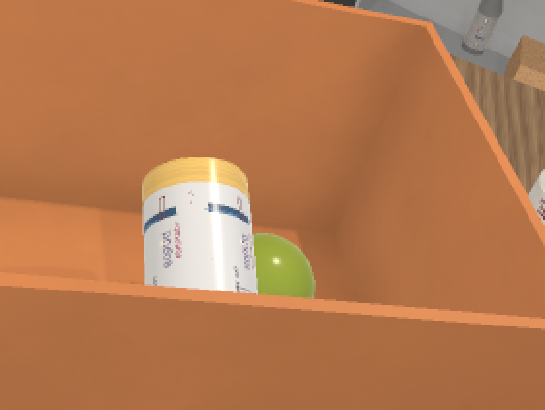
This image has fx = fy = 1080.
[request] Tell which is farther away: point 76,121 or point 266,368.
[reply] point 76,121
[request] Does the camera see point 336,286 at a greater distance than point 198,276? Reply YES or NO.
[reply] YES
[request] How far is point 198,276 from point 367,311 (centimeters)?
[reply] about 13.9 cm
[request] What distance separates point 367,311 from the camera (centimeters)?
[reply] about 42.4 cm
